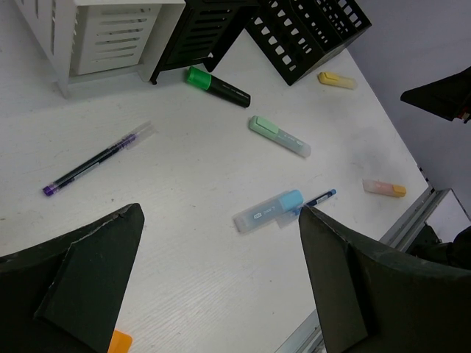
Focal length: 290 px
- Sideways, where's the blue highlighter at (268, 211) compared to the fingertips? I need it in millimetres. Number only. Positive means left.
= -57
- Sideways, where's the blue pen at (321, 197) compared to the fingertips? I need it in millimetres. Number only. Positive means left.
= -154
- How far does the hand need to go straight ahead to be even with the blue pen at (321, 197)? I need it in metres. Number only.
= 0.195
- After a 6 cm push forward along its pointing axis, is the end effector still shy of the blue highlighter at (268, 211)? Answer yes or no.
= yes
